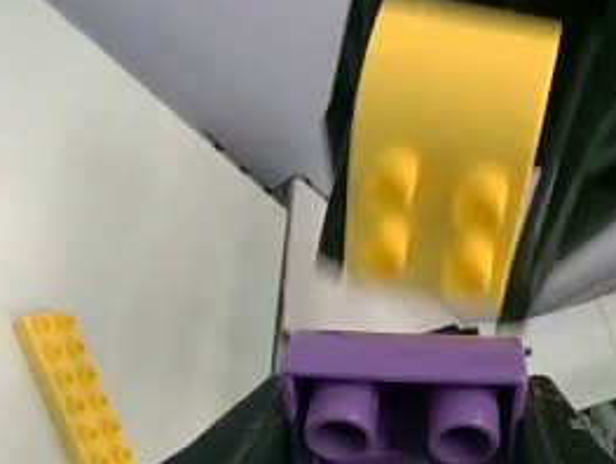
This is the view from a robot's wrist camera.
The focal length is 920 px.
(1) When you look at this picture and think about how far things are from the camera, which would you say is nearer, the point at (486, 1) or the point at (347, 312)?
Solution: point at (486, 1)
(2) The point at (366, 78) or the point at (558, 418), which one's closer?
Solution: point at (558, 418)
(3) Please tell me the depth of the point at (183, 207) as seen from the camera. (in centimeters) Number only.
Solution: 67.3
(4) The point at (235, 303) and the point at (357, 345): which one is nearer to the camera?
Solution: point at (357, 345)
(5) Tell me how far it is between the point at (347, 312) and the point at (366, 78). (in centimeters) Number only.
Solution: 62.3
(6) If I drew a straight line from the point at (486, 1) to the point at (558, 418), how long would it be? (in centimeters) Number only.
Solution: 13.9
